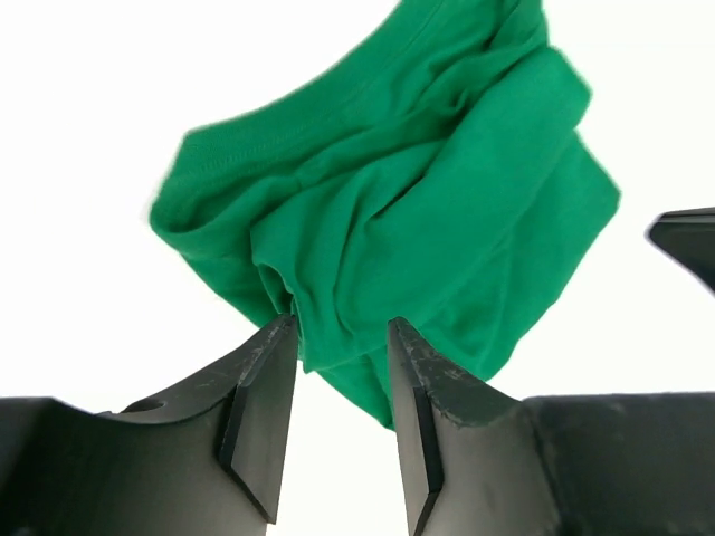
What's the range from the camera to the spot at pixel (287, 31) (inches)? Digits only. 8
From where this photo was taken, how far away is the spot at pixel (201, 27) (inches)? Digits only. 7
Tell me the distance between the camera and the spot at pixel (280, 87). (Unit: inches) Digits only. 8
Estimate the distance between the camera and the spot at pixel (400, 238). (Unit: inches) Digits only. 8
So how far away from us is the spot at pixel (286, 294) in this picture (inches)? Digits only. 8
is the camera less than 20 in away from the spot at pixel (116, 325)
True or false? True
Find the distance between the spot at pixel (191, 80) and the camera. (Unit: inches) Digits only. 7
